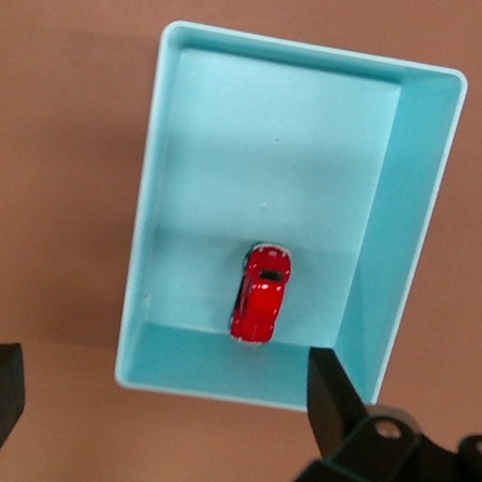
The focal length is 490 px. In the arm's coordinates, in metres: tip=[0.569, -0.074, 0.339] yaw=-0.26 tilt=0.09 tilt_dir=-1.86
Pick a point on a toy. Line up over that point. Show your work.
Toy: at (261, 292)
Going straight down, the gripper lands at: (188, 174)
Offset right in the image ≈ 0.070 m
Offset up in the image ≈ -0.112 m
Image right, in the arm's axes = (cos(yaw), sin(yaw)) = (cos(-0.26), sin(-0.26)) = (0.966, -0.257)
Image up, in the arm's axes = (-sin(yaw), cos(yaw)) = (0.257, 0.966)
Move = offset right * image right + offset up * image up = 0.070 * (0.966, -0.257) + (-0.112) * (0.257, 0.966) = (0.039, -0.126) m
New position = tip + move = (0.569, -0.074) + (0.039, -0.126) = (0.608, -0.200) m
Distance to move = sqrt(0.039^2 + (-0.126)^2) = 0.132 m
Lined up before moving (within 0.02 m)? 0.132 >= 0.02, so no
